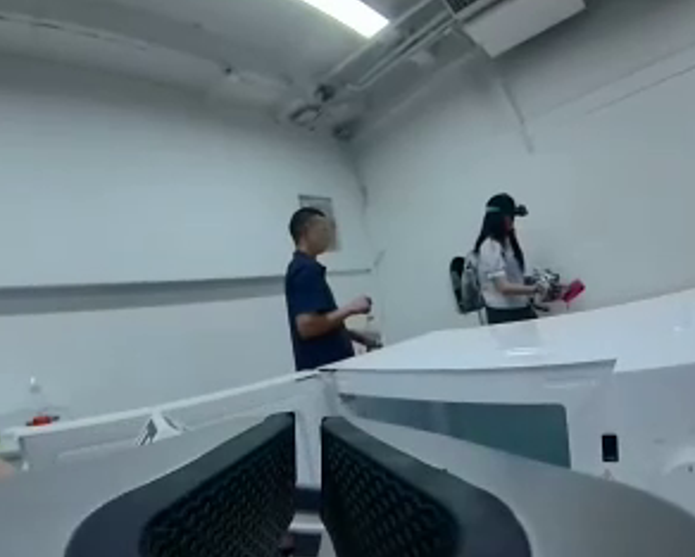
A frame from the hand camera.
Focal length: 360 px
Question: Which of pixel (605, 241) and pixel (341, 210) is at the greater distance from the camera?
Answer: pixel (341, 210)

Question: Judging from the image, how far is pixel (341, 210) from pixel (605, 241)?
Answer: 2.41 m

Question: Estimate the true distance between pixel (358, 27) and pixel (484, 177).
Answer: 1.66 m

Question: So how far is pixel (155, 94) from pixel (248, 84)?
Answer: 0.83 m

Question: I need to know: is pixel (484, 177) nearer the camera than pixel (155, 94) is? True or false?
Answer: false

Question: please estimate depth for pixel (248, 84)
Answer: 2.81 m

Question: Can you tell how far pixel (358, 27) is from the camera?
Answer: 2.03 m

